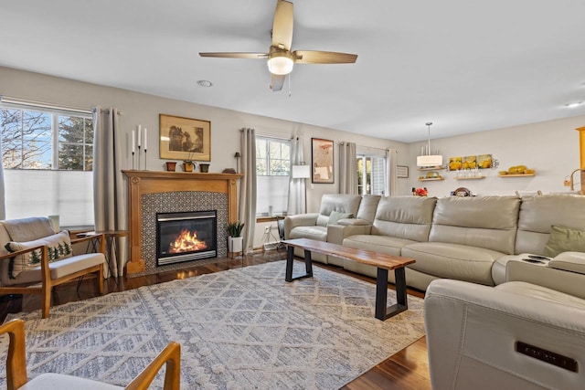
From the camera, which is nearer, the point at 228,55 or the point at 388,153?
the point at 228,55

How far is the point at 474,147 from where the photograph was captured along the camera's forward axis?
21.7ft

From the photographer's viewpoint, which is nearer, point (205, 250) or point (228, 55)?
point (228, 55)

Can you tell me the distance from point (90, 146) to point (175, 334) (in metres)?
2.93

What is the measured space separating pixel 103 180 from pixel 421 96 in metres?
4.65

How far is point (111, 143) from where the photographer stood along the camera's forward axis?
3553 mm

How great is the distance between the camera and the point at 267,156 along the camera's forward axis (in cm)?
538

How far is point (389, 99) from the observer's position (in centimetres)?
426

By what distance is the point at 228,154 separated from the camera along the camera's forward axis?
4.72 meters

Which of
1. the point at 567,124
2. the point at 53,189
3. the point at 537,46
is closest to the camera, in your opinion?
the point at 537,46

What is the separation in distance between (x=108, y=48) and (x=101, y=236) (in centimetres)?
199

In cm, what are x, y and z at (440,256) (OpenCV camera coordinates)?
(152, 63, 281)

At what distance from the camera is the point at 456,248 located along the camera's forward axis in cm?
285

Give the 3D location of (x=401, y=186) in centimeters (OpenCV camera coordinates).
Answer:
(317, -24, 791)

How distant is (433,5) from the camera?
211 cm

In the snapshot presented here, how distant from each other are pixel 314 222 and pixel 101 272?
3.28m

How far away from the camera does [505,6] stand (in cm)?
212

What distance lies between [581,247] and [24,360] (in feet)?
11.8

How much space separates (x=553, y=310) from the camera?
0.87 metres

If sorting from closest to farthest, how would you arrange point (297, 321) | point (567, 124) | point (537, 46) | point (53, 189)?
1. point (297, 321)
2. point (537, 46)
3. point (53, 189)
4. point (567, 124)

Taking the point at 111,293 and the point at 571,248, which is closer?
the point at 571,248

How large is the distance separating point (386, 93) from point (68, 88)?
13.9ft

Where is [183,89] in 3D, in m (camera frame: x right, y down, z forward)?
(-1.51, -1.47, 3.77)
